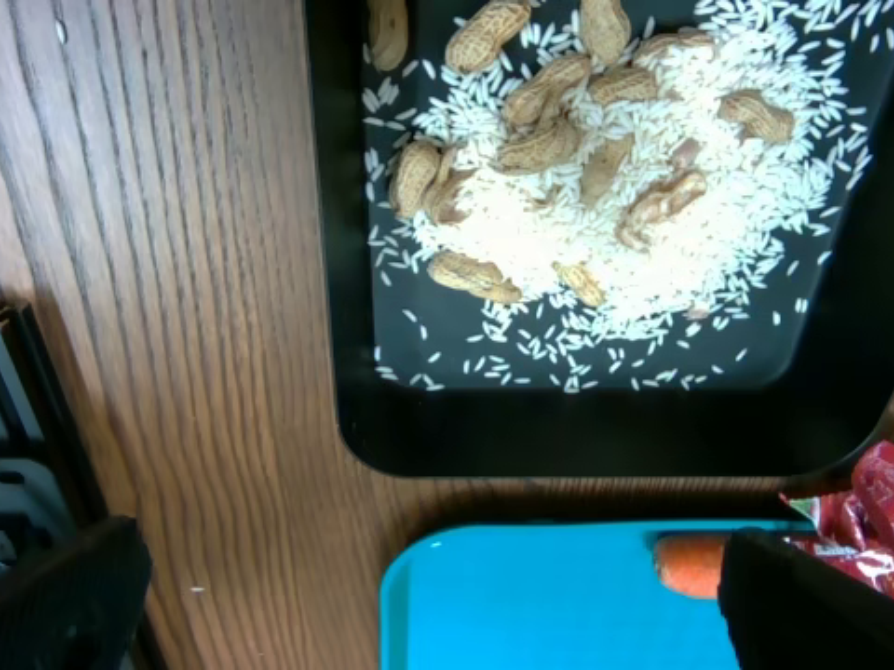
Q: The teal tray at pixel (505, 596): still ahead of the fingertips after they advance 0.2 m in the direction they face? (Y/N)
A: N
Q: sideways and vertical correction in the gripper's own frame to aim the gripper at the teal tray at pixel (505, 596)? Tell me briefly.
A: It's 0.036 m right and 0.185 m down.
